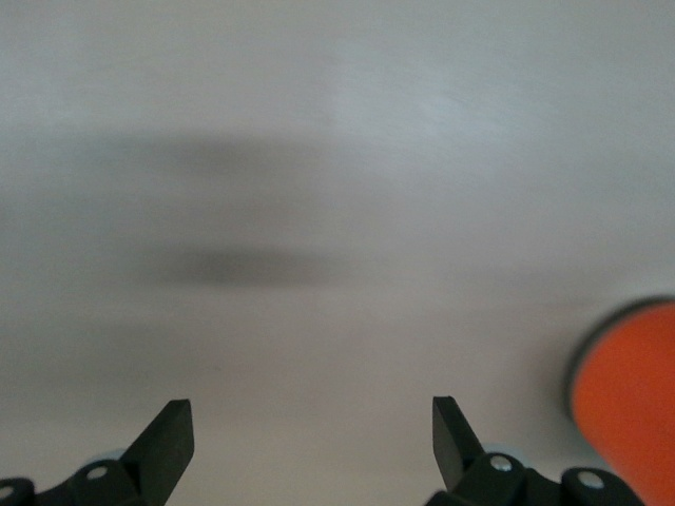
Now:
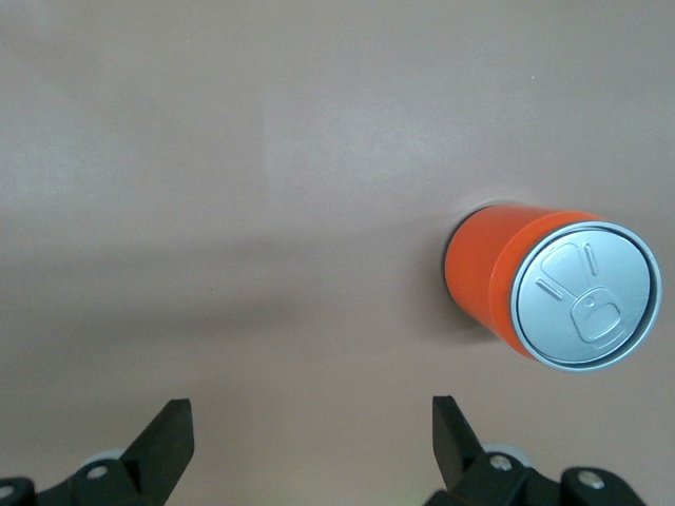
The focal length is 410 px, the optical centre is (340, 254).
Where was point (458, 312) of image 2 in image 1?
[568, 439]
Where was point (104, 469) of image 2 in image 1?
on the gripper
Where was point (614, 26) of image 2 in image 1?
out of view
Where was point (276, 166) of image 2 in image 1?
[341, 201]
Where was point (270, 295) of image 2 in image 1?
[301, 389]
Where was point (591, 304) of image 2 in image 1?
out of view
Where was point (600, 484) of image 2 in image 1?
on the gripper
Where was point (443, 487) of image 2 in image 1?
on the gripper
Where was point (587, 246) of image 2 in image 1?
out of view
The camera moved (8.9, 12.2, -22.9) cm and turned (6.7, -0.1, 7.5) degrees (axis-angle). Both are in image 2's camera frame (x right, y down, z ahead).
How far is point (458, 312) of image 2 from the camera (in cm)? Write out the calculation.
Same point in image 1: (568, 439)
Lens distortion: small
With the camera's turn undone = (568, 439) rotated by (-6.7, 0.1, -7.5) degrees = (609, 466)
Disparity in y = 466 − 312 = 154 px
Pixels from centre = 466 − 254 = 212 px
Depth = (focal length × move down − pixels from centre × move ahead) ÷ disparity = (410 × 12.2 − 212 × (-22.9)) ÷ 154 = (5002 − (-4854.8)) ÷ 154 = 9856.8 ÷ 154 = 64.0 cm
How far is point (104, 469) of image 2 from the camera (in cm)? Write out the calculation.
Same point in image 1: it moves with the camera, so can't triangulate
Depth by eye ≈ 11.5 cm
